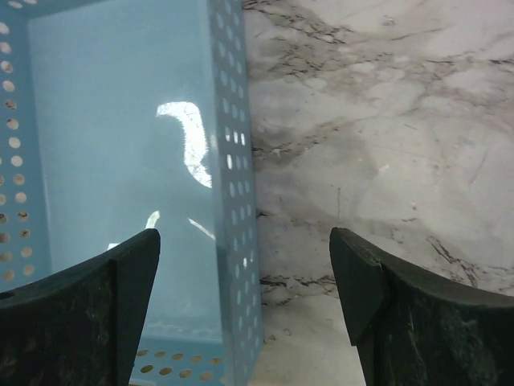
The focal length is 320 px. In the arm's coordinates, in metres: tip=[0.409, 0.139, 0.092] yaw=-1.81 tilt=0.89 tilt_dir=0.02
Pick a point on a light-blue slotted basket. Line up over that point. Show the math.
Light-blue slotted basket: at (125, 117)
Going straight down, the gripper lands at: (279, 217)
Error right in the picture ≈ -0.124 m
Error up in the picture ≈ 0.077 m
Picture right, in the arm's axes = (cos(yaw), sin(yaw)) = (cos(-1.81), sin(-1.81)) = (-0.237, -0.972)
Picture up, in the arm's axes = (-sin(yaw), cos(yaw)) = (0.972, -0.237)
Move = error right * picture right + error up * picture up = -0.124 * (-0.237, -0.972) + 0.077 * (0.972, -0.237) = (0.104, 0.102) m
Goal = tip + move = (0.409, 0.139) + (0.104, 0.102) = (0.513, 0.241) m
Distance to move = sqrt(0.104^2 + 0.102^2) = 0.146 m
Lined up before the move (within 0.02 m)? 0.146 >= 0.02, so no
